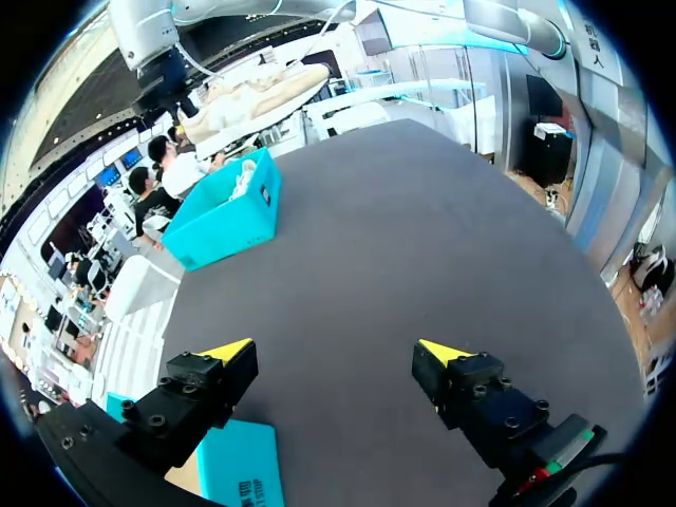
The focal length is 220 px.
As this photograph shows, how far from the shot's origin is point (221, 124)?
281 millimetres

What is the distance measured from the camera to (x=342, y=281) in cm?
38.8

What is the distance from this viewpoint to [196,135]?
29.6 centimetres

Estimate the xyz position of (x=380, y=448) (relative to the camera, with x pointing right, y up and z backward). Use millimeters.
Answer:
(55, -232, -196)

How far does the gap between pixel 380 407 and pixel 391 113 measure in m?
4.52

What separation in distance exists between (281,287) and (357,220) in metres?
0.22

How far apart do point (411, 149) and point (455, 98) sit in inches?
104.11

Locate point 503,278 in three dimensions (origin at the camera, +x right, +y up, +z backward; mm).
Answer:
(274, -32, -290)

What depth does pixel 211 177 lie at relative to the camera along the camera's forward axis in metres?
0.72

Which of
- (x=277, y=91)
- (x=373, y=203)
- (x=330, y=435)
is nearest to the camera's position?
(x=330, y=435)

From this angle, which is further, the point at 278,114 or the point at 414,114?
the point at 414,114

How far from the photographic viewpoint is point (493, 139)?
1.44 meters

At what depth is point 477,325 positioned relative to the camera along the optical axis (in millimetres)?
262

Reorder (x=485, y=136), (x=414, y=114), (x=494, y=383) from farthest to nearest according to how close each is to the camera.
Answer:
(x=414, y=114) → (x=485, y=136) → (x=494, y=383)

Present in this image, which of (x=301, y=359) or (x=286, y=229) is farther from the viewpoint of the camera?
(x=286, y=229)

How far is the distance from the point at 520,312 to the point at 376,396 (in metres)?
0.25

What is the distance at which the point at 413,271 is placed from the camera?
356 millimetres

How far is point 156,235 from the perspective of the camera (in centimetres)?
162.5

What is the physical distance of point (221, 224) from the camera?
1.538 feet

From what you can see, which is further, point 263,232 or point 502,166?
point 502,166

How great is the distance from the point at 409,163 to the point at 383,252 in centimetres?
35.8

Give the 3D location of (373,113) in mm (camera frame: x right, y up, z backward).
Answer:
(269, 1039, -1341)

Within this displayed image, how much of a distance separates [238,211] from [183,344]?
1.081 feet
